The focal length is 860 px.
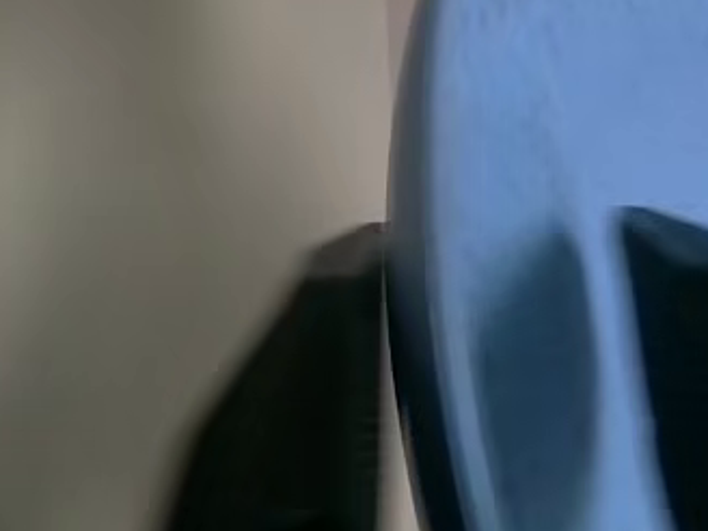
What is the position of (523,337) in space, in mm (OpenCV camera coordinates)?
(20, 8, 99)

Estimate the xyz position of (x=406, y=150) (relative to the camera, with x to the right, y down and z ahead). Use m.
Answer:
(0.005, -0.011, 0.082)

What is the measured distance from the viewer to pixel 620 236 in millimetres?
93

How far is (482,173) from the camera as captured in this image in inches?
3.99

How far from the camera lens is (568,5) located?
0.119m

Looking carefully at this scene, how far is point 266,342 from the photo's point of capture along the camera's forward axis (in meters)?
0.078

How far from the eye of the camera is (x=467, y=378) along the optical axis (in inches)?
2.91

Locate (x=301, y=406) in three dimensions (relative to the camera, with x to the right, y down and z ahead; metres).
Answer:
(-0.004, 0.011, 0.070)

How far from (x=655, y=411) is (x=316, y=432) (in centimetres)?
3.4

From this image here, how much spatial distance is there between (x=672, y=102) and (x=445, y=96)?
0.070m

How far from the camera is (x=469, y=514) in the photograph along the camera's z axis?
0.069 metres

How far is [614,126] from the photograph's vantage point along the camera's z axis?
0.125 m

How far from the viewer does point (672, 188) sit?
0.130 meters

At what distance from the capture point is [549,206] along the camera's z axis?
11.0cm

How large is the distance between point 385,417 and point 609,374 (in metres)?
0.043
